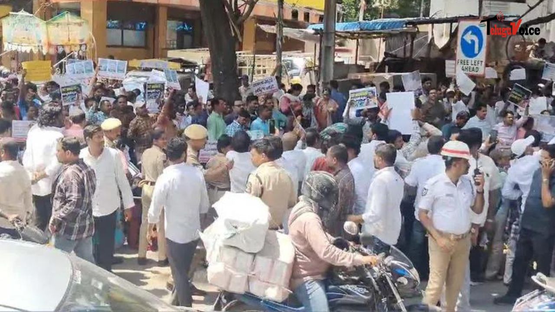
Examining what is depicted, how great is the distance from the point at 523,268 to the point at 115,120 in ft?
15.3

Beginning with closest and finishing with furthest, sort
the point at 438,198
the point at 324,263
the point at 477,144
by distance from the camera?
the point at 324,263 < the point at 438,198 < the point at 477,144

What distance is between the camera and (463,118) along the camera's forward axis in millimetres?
10297

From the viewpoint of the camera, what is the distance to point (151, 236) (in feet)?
24.5

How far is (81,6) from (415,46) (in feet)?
52.2

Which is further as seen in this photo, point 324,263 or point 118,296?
point 324,263

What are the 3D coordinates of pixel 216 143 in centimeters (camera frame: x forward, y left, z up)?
(825, 76, 15)

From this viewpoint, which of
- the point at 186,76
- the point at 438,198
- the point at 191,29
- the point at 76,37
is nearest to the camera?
the point at 438,198

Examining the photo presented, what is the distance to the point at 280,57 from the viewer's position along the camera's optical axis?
55.8 ft

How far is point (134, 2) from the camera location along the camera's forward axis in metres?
30.1

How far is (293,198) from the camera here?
247 inches

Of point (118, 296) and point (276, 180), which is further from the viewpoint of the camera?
point (276, 180)

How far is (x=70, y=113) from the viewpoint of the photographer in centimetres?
958

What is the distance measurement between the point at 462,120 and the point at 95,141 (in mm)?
6040

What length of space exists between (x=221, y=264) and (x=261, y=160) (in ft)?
5.65

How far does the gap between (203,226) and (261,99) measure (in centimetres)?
557

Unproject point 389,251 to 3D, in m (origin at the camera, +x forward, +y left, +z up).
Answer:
(5.39, -0.91, -0.78)

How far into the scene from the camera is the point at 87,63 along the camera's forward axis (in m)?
11.5

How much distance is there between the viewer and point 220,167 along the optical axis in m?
7.13

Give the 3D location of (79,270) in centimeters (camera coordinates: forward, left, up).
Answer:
(325, 97, -56)

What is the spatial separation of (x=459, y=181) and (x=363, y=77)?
42.9 feet

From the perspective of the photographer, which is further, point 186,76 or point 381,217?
point 186,76

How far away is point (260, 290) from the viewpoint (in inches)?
179
